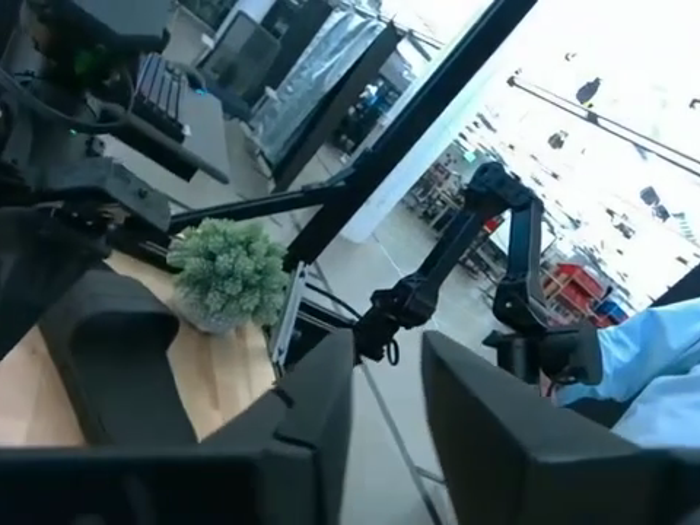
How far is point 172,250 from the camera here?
0.547 metres

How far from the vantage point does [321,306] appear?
0.789 meters

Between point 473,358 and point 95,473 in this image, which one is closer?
point 95,473

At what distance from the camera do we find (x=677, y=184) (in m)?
3.951

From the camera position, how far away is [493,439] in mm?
66

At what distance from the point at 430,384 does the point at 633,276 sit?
184.15 inches

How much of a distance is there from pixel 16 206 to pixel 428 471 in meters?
2.389

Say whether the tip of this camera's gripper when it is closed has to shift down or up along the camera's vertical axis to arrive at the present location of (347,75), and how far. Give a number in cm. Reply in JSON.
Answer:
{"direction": "up", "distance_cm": 118.5}

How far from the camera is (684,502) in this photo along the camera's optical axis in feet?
0.117

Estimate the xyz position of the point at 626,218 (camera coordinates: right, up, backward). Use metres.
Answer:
(2.420, 0.389, -4.147)

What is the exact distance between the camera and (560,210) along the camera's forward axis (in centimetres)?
443.4

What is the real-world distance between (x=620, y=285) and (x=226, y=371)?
4363mm

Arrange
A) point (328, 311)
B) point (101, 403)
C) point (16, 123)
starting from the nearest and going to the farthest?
point (16, 123) < point (101, 403) < point (328, 311)

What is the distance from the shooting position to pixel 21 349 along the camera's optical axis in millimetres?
388

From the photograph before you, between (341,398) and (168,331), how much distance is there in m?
0.438

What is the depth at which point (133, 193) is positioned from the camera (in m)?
0.234

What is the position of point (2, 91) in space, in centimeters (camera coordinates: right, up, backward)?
(-16.5, 8.1, -22.0)

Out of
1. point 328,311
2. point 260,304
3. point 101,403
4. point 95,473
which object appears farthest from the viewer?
point 328,311

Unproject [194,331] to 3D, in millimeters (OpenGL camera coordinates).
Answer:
(-189, -84, -571)

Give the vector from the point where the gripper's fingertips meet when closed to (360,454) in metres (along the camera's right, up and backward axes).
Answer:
(0.038, -0.798, -1.891)

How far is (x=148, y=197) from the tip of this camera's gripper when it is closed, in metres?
0.185

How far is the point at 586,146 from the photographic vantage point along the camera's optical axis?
4.363m

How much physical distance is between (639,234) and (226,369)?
14.532 ft

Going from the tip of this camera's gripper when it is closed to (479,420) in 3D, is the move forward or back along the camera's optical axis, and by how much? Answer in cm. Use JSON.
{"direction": "back", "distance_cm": 3.8}

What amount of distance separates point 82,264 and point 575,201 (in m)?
4.724

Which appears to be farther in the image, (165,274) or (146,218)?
(165,274)
